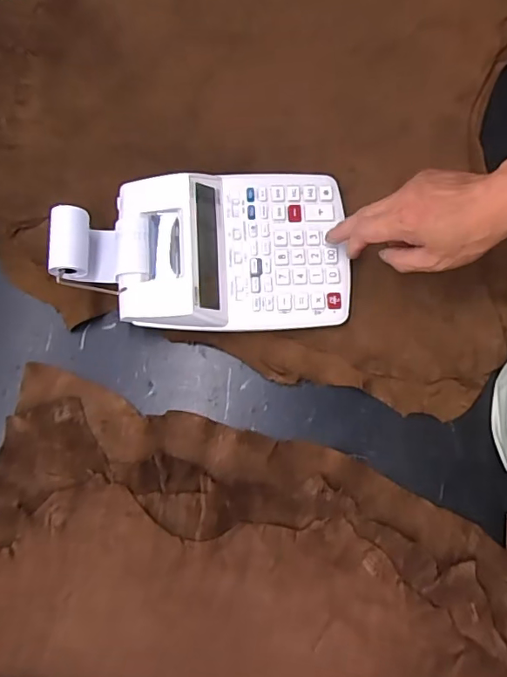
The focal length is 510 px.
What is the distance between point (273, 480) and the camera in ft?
1.613

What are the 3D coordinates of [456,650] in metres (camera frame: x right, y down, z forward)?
(0.178, 0.274, 0.450)

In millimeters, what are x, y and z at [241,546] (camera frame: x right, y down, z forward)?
(-11, 192, 474)

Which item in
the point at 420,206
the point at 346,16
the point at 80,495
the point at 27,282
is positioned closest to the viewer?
the point at 420,206

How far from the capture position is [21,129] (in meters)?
0.576

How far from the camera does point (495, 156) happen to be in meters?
0.573

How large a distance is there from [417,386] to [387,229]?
16.3 cm

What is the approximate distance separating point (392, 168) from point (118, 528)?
45.8 centimetres

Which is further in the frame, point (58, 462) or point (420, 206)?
point (58, 462)

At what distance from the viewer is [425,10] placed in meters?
0.604

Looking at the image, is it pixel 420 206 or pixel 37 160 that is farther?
pixel 37 160

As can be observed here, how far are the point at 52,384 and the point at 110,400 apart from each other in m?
0.061

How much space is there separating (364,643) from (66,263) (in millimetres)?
428

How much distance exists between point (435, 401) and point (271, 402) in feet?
0.526

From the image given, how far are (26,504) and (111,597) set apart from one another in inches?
4.68

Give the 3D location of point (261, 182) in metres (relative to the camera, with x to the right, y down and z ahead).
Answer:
(0.008, -0.158, 0.521)

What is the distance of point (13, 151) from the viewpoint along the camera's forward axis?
1.868 feet

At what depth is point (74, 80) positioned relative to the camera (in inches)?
22.79

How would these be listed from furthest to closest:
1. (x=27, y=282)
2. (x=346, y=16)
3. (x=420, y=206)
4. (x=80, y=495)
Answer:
1. (x=346, y=16)
2. (x=27, y=282)
3. (x=80, y=495)
4. (x=420, y=206)

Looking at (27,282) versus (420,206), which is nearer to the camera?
(420,206)

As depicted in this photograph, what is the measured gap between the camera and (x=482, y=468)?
0.493m

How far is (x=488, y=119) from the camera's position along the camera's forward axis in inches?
22.68

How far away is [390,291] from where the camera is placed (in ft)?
1.701
